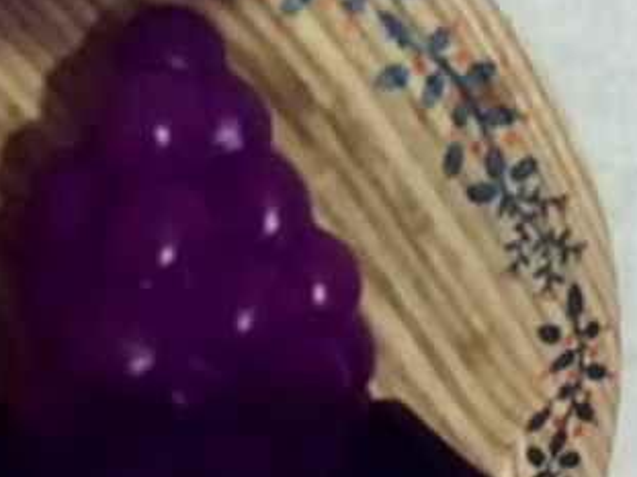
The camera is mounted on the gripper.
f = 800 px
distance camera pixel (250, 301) About 11.6 cm.
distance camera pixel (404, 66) About 16.8 cm.
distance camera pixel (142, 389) About 11.0 cm.
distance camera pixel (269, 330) About 11.7 cm.
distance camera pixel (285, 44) About 15.9 cm.
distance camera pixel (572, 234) About 19.3 cm.
